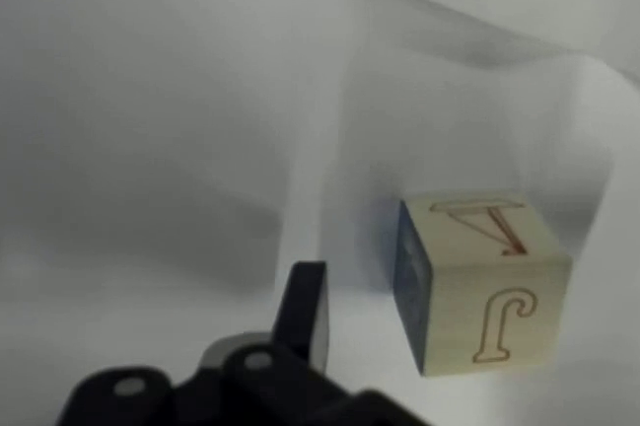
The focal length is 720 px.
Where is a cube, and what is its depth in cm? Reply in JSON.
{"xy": [484, 263], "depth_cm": 14.5}
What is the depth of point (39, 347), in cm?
16.9
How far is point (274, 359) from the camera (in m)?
0.116
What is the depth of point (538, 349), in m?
0.158
